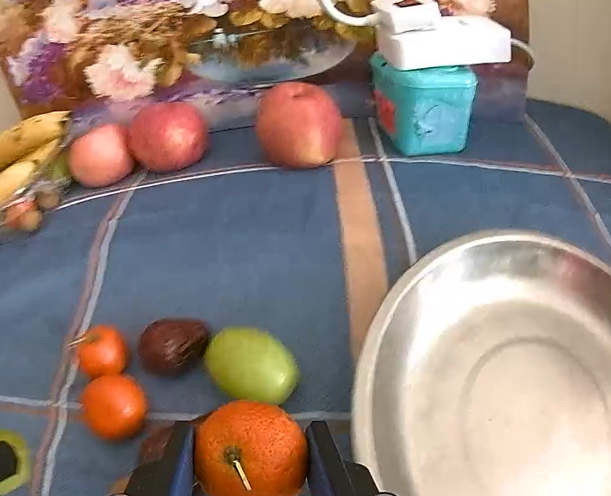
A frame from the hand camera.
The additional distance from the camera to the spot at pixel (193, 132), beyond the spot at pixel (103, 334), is 13.2 cm.
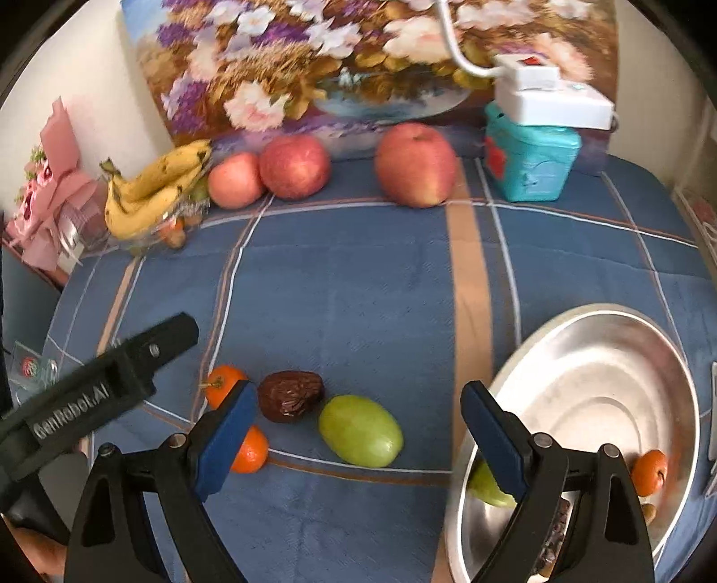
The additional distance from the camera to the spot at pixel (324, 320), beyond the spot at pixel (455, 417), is 4.6 cm.
